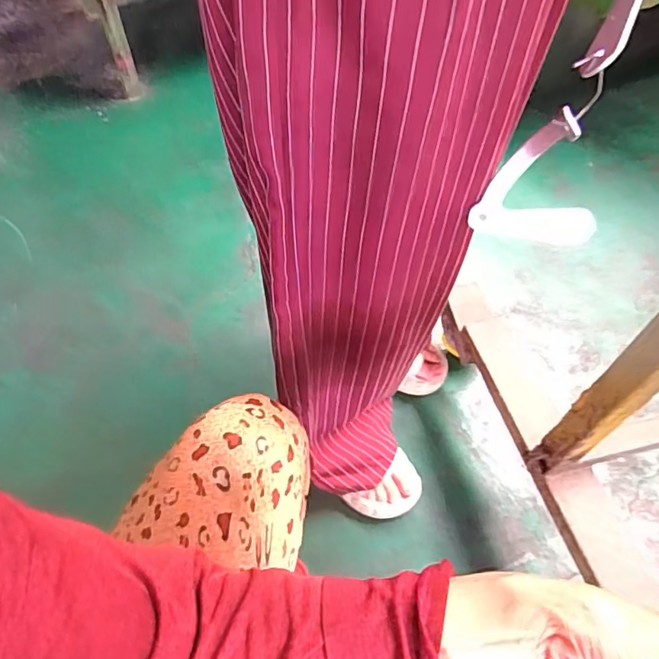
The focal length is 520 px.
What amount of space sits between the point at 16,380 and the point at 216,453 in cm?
66.1

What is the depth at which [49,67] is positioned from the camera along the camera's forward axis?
1296mm

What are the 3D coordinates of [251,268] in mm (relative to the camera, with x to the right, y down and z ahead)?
(-154, -122, 988)

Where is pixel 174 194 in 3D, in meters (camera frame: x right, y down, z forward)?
(-0.339, -0.298, 1.092)

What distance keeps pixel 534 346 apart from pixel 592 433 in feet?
1.292

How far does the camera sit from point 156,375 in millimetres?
860

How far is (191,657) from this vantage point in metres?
0.298

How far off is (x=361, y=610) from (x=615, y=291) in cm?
87.8

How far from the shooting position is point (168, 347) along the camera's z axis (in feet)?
2.911

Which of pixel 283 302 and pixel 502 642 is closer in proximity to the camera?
pixel 502 642

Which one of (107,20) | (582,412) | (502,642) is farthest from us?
(107,20)

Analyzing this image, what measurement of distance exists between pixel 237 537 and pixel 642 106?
1.379 metres

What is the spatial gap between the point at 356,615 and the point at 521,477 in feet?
1.727

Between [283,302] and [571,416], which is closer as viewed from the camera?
[283,302]

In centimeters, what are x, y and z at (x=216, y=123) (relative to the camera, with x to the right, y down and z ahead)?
(-26.7, -48.5, 116.4)

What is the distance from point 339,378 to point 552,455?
0.247 m

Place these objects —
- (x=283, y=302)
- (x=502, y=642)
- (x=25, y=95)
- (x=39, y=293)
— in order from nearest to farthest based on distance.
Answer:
(x=502, y=642) < (x=283, y=302) < (x=39, y=293) < (x=25, y=95)

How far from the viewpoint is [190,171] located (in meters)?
1.107

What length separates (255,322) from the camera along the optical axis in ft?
3.002

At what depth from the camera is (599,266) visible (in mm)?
1016

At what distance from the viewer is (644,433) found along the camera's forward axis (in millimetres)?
626

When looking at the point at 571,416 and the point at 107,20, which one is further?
the point at 107,20

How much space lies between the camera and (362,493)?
0.707 m
